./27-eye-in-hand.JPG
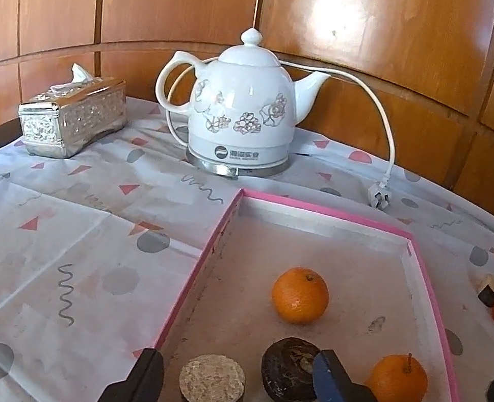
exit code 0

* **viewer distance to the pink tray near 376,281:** 10.3 inches
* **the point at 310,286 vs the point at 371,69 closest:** The point at 310,286
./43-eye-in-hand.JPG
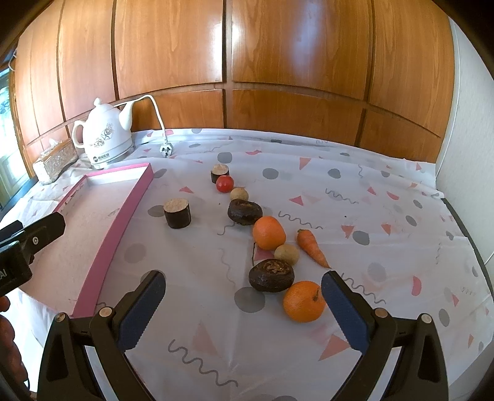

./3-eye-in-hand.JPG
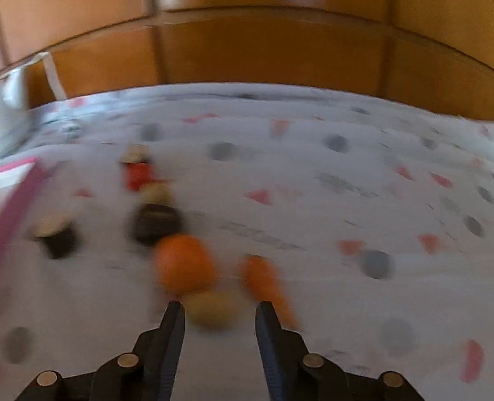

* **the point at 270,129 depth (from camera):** 12.6 inches
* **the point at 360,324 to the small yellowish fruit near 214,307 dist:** 3.8 inches
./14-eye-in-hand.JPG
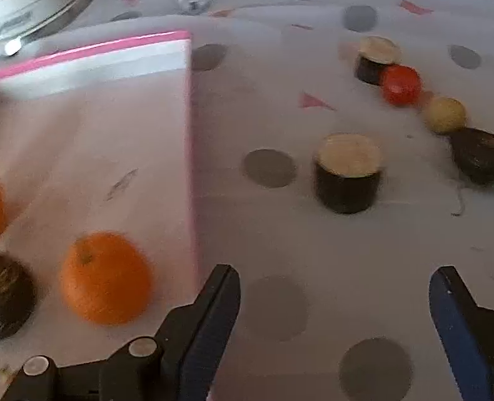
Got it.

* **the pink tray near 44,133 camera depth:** 9.4 inches
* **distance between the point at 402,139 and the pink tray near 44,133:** 9.5 inches
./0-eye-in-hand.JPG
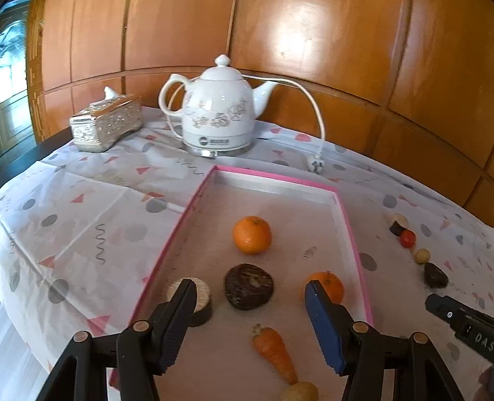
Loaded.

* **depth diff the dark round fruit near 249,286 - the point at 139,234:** -2.6 inches
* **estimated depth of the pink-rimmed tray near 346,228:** 9.4 inches
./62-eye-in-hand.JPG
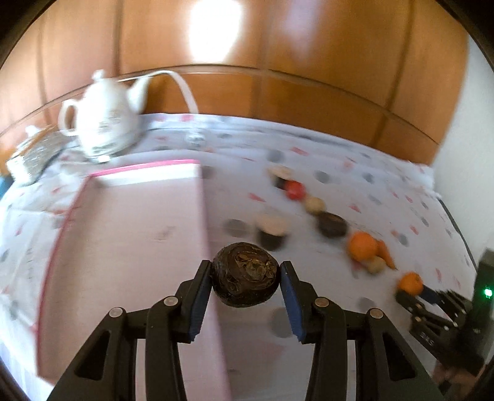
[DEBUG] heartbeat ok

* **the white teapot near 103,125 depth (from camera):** 10.2 inches
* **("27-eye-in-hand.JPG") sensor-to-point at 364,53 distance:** 17.6 inches
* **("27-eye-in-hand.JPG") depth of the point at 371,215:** 13.6 inches
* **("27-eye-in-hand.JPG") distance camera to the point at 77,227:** 11.2 inches
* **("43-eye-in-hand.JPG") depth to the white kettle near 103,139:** 14.5 inches
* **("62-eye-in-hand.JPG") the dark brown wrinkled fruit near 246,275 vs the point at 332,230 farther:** The point at 332,230
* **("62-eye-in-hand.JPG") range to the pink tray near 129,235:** 7.7 inches
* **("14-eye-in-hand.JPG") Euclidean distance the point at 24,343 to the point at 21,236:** 2.5 inches
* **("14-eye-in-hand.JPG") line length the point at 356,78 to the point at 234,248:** 6.3 inches
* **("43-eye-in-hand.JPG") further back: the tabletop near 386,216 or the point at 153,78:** The point at 153,78
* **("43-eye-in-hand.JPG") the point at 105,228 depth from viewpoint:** 9.1 inches
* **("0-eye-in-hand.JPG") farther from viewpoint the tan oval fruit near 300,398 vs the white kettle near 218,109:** The white kettle
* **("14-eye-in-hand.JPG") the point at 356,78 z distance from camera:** 10.3 inches
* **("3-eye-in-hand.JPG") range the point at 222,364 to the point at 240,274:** 2.6 inches
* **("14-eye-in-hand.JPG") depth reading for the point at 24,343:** 6.1 inches
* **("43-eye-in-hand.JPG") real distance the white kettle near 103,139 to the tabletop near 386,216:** 26.1 inches
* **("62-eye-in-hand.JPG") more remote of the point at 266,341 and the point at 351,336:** The point at 266,341
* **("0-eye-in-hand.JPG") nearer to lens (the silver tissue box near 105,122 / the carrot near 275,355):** The carrot
